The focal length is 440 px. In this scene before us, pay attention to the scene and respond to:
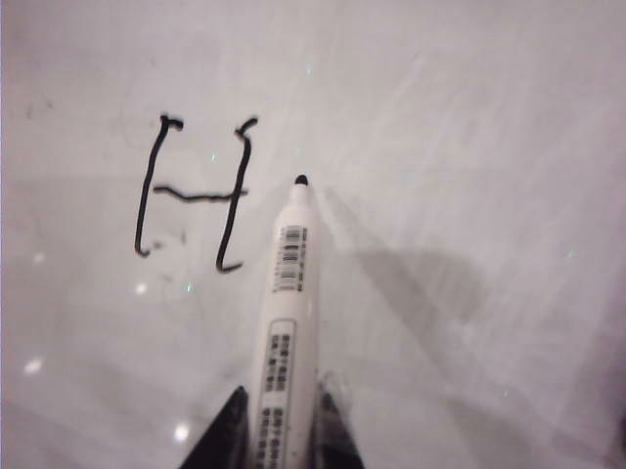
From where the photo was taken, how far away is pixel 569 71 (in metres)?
0.131

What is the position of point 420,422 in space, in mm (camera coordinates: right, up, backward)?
(43, -80, -188)

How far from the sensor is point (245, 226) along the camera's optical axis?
0.596ft

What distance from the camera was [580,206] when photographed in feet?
0.467

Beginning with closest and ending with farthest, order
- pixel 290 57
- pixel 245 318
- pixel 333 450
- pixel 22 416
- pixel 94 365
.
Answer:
1. pixel 333 450
2. pixel 290 57
3. pixel 245 318
4. pixel 94 365
5. pixel 22 416

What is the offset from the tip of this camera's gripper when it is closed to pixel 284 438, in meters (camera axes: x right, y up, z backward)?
(0.003, -0.001, 0.013)

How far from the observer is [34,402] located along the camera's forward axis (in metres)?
0.268

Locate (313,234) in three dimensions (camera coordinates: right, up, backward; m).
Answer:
(-0.001, 0.000, -0.130)

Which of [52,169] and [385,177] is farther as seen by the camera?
[52,169]

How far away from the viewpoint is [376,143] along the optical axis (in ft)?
0.508

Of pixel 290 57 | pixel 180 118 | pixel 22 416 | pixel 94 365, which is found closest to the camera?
pixel 290 57

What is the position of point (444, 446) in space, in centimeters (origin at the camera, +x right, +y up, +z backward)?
(5.3, -9.0, -18.9)

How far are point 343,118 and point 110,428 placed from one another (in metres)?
0.221

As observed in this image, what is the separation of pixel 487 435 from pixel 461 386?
2.4cm

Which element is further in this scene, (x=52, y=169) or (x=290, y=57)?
(x=52, y=169)

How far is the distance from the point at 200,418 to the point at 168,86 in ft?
0.531

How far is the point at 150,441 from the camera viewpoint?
0.809 ft

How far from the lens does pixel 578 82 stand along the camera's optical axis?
132 millimetres

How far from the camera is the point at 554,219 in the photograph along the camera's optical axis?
146 millimetres

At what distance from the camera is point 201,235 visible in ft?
0.623

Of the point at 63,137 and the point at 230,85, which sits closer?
the point at 230,85

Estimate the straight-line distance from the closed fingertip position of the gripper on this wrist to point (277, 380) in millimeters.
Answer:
7

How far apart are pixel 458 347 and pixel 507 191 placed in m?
0.063

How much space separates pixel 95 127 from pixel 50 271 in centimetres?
8.4

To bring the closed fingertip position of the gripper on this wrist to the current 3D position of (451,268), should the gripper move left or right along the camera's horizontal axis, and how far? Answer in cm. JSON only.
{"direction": "right", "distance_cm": 5.7}

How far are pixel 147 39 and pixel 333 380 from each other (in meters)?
0.156

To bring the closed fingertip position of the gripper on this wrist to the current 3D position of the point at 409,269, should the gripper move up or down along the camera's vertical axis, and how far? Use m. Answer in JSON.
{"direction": "up", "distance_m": 0.024}
